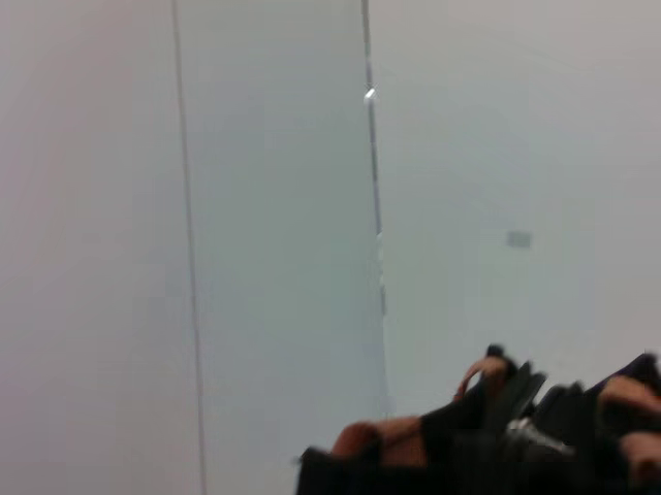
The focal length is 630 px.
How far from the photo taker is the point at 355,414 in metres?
0.833

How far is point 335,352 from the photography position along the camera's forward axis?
79.4 cm

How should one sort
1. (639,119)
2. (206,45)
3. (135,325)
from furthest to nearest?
(639,119) > (206,45) > (135,325)

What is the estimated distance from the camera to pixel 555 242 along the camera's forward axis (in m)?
0.812

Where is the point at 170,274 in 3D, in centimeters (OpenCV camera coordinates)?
(-13.8, 2.2, 56.9)

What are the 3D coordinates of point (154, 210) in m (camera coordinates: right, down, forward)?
(-0.149, -0.035, 0.556)

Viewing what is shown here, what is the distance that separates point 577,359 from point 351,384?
288 mm

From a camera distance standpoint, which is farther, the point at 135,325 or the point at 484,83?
the point at 484,83

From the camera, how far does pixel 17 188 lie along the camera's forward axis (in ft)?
1.562

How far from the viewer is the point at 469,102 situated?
0.858 meters

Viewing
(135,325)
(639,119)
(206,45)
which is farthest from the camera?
(639,119)

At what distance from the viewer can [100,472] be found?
531 mm

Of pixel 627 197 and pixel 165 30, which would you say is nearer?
pixel 165 30

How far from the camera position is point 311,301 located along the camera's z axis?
755 millimetres

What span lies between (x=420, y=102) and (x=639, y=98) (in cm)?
27.5

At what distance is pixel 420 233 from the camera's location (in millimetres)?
897

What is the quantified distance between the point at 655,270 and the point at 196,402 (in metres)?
0.555

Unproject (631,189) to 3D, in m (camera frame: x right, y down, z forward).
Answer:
(0.372, -0.074, 0.768)

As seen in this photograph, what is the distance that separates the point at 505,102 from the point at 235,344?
48.2 centimetres

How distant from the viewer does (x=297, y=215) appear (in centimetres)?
74.1

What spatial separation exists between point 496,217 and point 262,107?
0.353 m

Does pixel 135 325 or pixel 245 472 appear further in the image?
pixel 245 472

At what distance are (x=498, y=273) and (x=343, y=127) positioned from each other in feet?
0.939
